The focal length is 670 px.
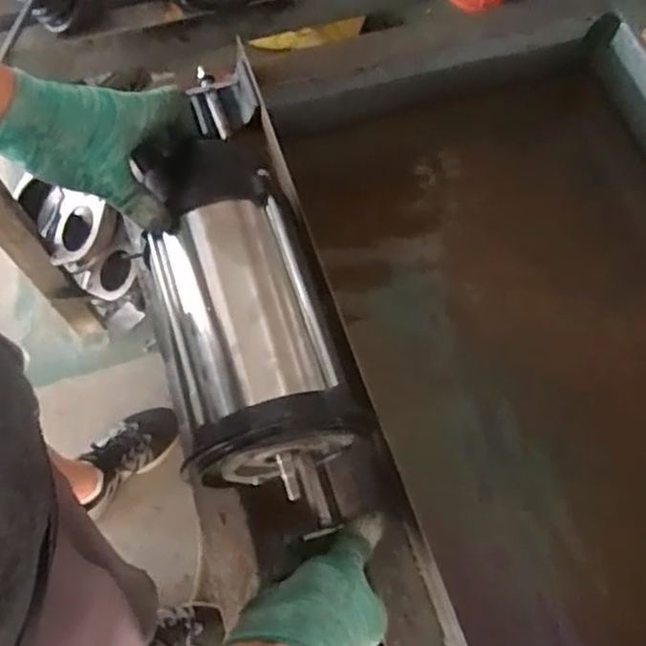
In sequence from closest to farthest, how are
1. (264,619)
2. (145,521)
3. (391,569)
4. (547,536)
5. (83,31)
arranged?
(264,619) < (391,569) < (83,31) < (547,536) < (145,521)

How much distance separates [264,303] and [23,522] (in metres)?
0.207

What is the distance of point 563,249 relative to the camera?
82.3 cm

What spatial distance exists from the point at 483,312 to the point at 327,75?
0.337 m

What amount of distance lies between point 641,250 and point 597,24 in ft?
0.872

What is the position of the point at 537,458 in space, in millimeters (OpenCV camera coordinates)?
(261, 165, 820)

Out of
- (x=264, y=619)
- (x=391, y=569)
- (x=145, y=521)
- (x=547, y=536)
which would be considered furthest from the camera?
(x=145, y=521)

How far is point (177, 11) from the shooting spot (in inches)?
29.45

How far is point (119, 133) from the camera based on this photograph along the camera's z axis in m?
0.481

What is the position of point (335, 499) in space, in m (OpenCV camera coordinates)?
(0.010, 0.141, 0.537)

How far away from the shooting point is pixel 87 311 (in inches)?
54.73

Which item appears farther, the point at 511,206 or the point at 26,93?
the point at 511,206

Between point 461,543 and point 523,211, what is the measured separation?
42.2 centimetres

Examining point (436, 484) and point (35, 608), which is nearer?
point (35, 608)

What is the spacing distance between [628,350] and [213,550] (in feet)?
1.724

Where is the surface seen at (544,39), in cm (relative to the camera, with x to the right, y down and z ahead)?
(25.0, -32.0, 76.0)

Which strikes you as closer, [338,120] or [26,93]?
[26,93]

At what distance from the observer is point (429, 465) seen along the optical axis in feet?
2.812

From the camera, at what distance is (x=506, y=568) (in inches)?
32.51

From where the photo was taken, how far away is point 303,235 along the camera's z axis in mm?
568

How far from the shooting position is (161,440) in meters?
1.311

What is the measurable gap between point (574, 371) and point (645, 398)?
8.1cm

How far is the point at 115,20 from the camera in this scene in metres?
0.738
